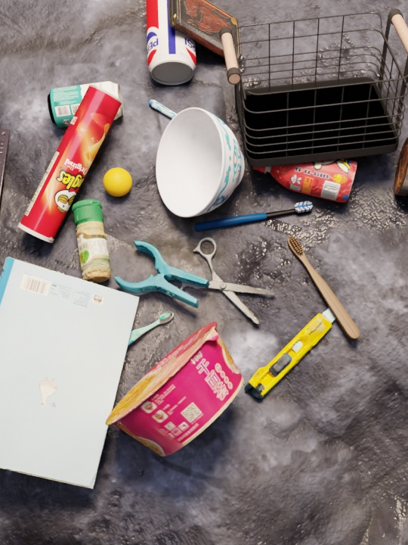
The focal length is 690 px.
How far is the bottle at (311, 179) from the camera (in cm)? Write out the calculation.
Edge pixels: (254, 169), (356, 169)
Real size parallel to the image plane ≈ 14.1 cm
Apparent size = 356 - 254 = 102 px
Depth = focal length * real size / apparent size = 690 * 14.1 / 102 = 95.4 cm
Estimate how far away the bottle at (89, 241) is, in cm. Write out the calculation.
Edge pixels: (86, 199), (98, 283)
Real size parallel to the image plane ≈ 11.6 cm
Apparent size = sqrt((98 - 86)^2 + (283 - 199)^2) = 85 px
Depth = focal length * real size / apparent size = 690 * 11.6 / 85 = 94.2 cm
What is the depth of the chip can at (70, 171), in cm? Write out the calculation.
Edge pixels: (114, 83), (34, 236)
Real size parallel to the image plane ≈ 23.5 cm
Apparent size = sqrt((114 - 34)^2 + (236 - 83)^2) = 173 px
Depth = focal length * real size / apparent size = 690 * 23.5 / 173 = 93.7 cm
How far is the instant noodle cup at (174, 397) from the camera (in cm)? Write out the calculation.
Edge pixels: (111, 425), (214, 322)
Real size parallel to the image plane ≈ 17.6 cm
Apparent size = sqrt((214 - 111)^2 + (425 - 322)^2) = 146 px
Depth = focal length * real size / apparent size = 690 * 17.6 / 146 = 83.2 cm
